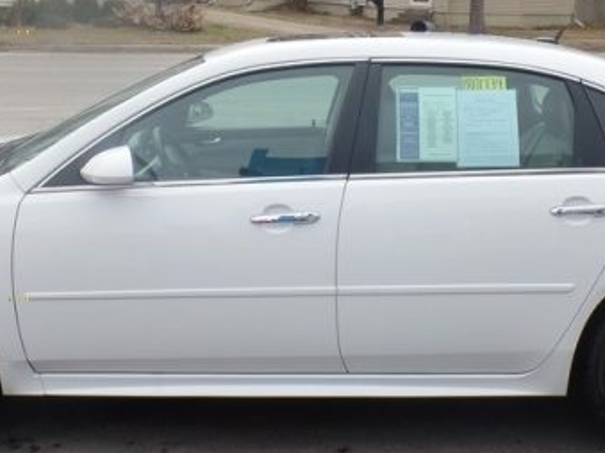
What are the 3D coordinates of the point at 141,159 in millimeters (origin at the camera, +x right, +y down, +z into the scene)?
(-608, -256, 4031)

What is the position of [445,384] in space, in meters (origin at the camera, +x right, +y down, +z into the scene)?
(0.55, 0.61, 4.01)

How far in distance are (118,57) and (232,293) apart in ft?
66.7

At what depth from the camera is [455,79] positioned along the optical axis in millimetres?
4032

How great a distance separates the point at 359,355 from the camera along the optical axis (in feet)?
13.0

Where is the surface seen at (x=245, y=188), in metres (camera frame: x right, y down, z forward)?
(-0.21, -0.14, 3.90)

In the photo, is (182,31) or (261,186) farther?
(182,31)

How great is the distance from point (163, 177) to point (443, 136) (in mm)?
1078

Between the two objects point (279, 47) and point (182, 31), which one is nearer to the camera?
point (279, 47)

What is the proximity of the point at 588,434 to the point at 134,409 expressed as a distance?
1.91 meters

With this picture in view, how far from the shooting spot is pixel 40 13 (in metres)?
30.0

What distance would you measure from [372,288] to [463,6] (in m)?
36.0

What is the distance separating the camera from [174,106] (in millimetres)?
4057

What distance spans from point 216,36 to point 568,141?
26.0 m

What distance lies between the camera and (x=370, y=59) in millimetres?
4036

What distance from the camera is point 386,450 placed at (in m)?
4.14

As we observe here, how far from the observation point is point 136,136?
403 centimetres

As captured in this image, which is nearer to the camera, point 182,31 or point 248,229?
point 248,229

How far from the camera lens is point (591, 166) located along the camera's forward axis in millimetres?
3900

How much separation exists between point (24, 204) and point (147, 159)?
1.57ft

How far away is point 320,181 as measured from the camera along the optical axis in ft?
12.8
